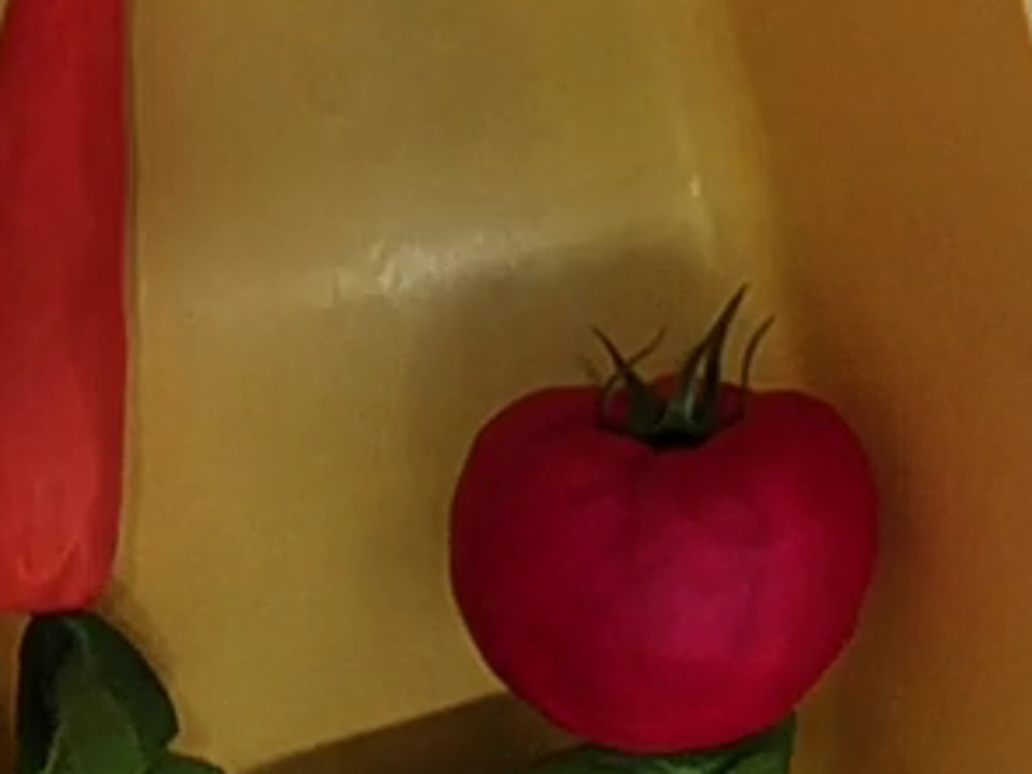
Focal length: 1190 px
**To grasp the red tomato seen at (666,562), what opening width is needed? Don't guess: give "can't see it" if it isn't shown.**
Edge to edge, the red tomato seen at (666,562) spans 3.1 inches.

